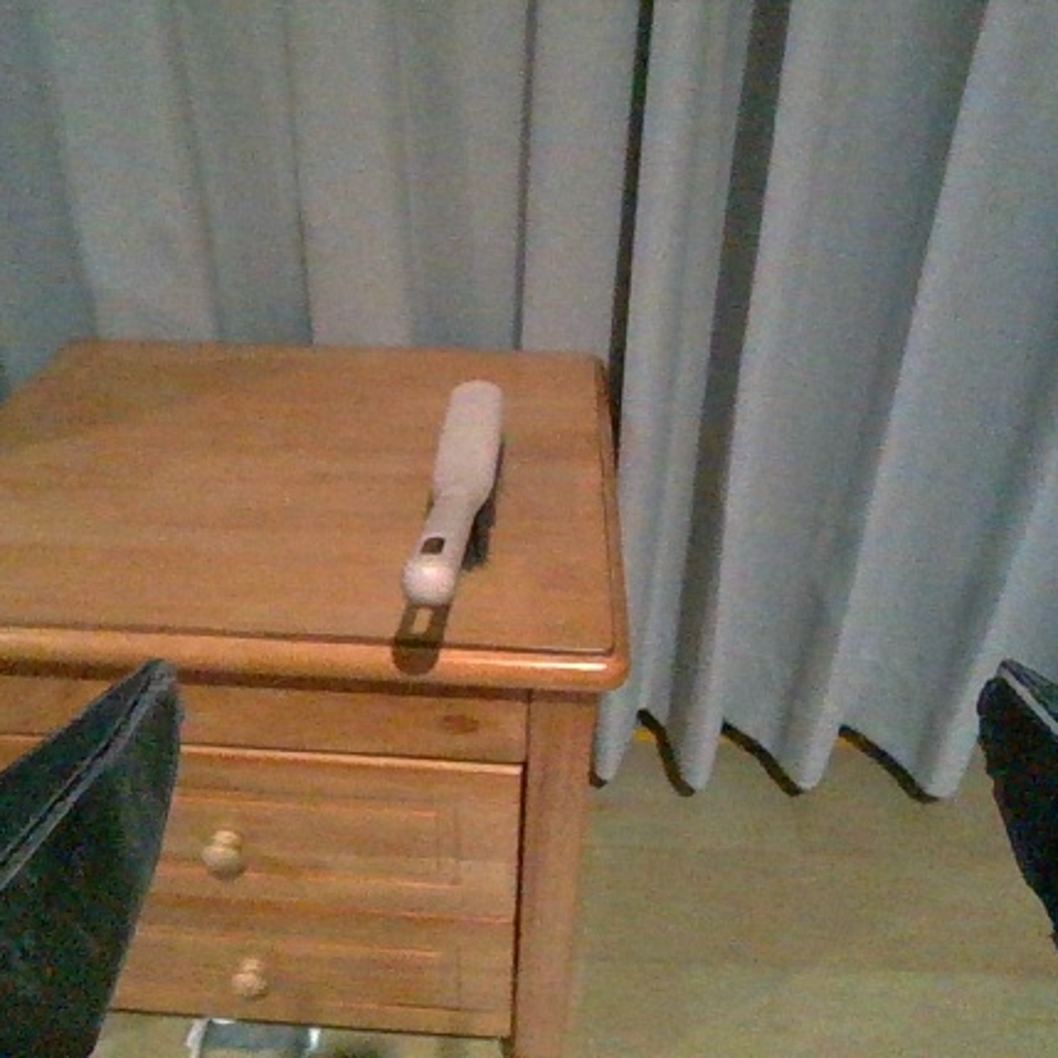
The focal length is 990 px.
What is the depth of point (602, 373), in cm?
81.6
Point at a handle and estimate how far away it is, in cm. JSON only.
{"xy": [223, 854], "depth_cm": 61.7}
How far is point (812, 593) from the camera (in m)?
0.987
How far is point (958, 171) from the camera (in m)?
0.708
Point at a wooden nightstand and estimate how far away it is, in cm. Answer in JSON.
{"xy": [205, 509], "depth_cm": 63.0}
